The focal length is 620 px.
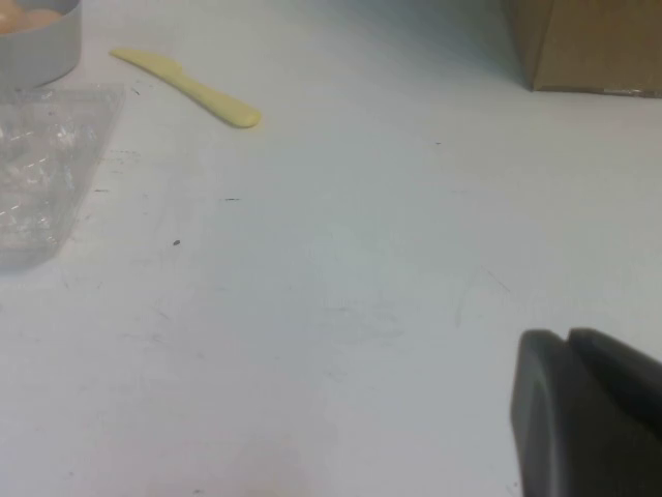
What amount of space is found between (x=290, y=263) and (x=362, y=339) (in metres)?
0.06

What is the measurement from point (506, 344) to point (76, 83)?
1.247 feet

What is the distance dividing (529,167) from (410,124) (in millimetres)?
88

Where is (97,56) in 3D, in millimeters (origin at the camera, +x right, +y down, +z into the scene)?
(-188, -167, 526)

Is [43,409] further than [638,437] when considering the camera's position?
Yes

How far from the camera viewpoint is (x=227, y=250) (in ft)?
1.11

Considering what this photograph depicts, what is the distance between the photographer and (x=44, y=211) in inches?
14.20

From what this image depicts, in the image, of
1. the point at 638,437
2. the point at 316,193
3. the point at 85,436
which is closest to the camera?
the point at 638,437

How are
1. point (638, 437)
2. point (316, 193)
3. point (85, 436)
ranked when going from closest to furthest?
point (638, 437) → point (85, 436) → point (316, 193)

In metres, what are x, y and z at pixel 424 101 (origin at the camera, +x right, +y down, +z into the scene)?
(0.075, -0.113, 0.461)

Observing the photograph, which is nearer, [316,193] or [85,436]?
[85,436]

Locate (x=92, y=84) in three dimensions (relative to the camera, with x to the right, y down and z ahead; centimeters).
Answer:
(-17.6, -13.2, 48.4)

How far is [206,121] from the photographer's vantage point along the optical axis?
17.42 inches

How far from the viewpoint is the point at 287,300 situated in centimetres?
30.8

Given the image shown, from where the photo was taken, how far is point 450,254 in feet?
1.09

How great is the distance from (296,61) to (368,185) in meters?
0.18

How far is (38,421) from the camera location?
25.7 centimetres

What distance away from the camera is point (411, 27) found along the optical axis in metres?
0.57

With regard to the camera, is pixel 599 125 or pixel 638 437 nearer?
pixel 638 437

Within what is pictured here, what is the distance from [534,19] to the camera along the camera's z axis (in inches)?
18.55

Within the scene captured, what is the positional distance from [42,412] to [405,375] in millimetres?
153

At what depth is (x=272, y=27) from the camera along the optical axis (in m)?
0.57

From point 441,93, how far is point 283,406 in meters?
0.30
